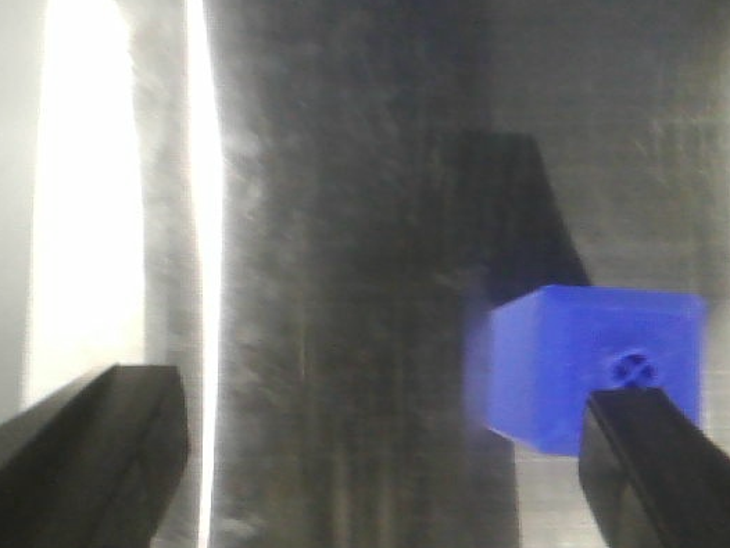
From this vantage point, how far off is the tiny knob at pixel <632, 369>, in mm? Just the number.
178
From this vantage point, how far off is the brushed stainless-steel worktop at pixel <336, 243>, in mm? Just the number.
259
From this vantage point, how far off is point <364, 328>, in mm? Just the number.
254
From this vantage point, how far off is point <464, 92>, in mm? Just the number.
271
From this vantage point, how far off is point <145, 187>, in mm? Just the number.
261
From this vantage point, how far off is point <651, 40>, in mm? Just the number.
277
